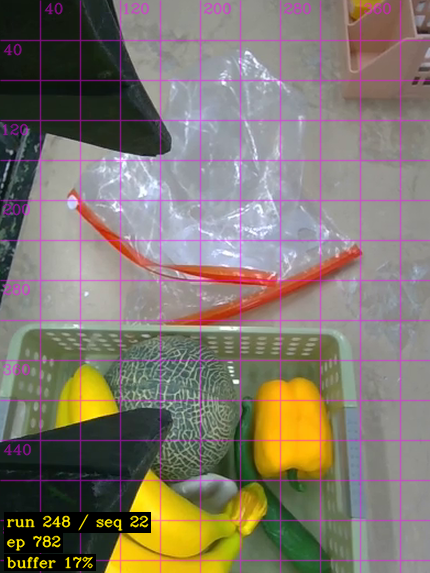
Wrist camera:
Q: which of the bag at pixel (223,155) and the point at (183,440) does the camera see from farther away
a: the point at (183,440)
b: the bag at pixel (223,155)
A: b: the bag at pixel (223,155)
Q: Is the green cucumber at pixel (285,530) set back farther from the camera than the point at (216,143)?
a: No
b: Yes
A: a: No
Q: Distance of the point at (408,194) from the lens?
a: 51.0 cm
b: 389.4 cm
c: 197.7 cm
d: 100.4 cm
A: a: 51.0 cm
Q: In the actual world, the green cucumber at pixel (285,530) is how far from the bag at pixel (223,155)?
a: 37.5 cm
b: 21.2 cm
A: a: 37.5 cm
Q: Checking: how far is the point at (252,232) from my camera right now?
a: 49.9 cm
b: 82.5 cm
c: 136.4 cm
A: a: 49.9 cm
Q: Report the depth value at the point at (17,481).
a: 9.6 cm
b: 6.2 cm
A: a: 9.6 cm
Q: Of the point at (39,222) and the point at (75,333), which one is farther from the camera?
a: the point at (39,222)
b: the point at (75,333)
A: a: the point at (39,222)
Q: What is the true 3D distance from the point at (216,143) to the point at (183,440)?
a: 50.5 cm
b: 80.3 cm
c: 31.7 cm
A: c: 31.7 cm
